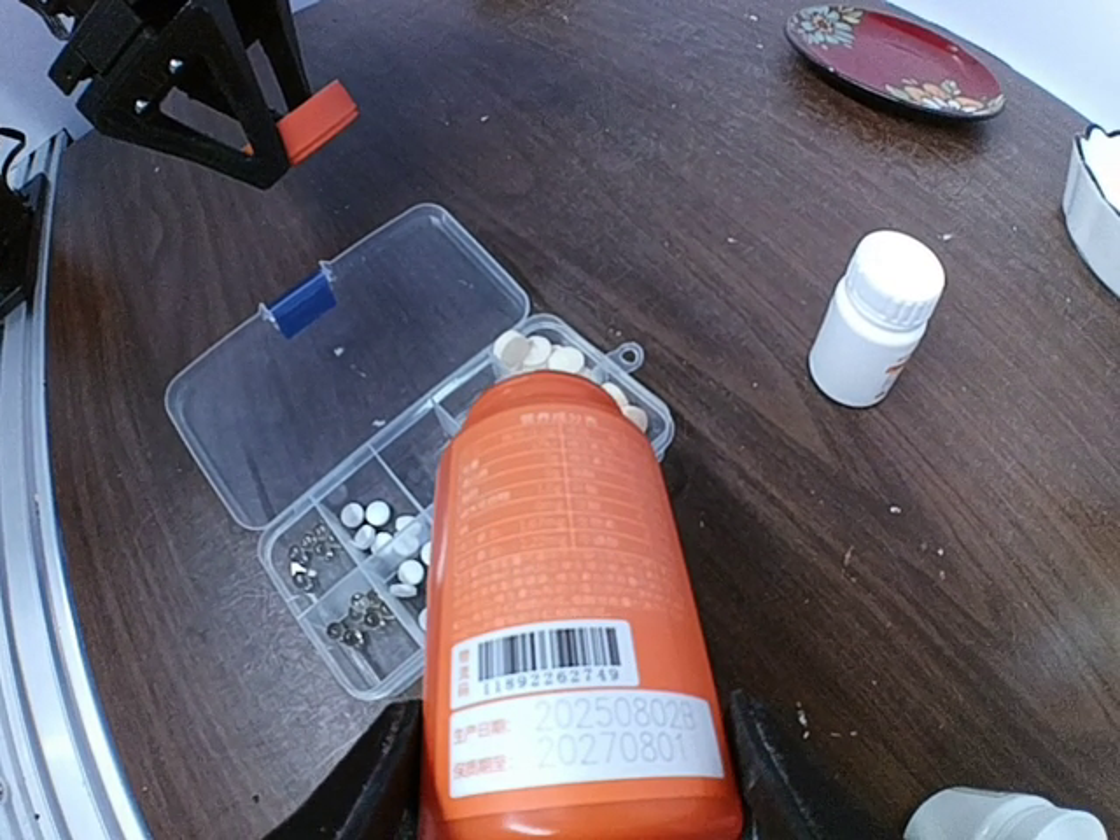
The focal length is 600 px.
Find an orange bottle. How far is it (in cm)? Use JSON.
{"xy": [573, 727], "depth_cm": 7.1}
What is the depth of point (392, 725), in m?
0.081
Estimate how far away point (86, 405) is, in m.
0.224
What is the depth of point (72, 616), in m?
0.171
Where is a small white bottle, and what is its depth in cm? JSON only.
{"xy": [893, 284], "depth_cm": 15.1}
